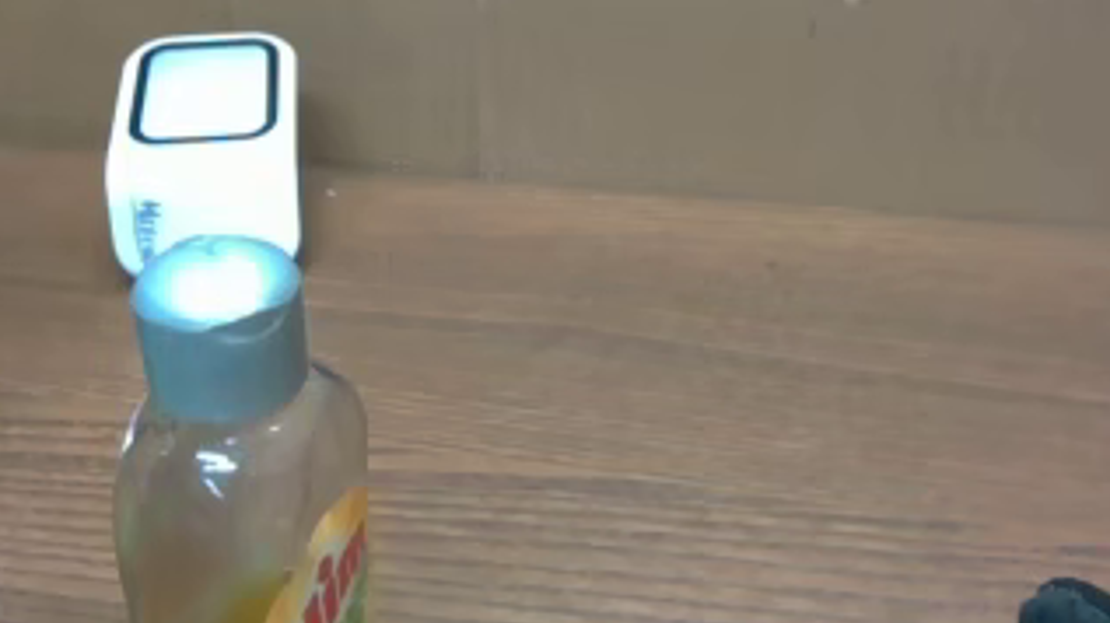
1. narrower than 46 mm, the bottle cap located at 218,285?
yes
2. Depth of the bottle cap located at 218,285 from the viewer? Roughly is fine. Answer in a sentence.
From the viewpoint of this photo, the bottle cap located at 218,285 is 206 mm away.
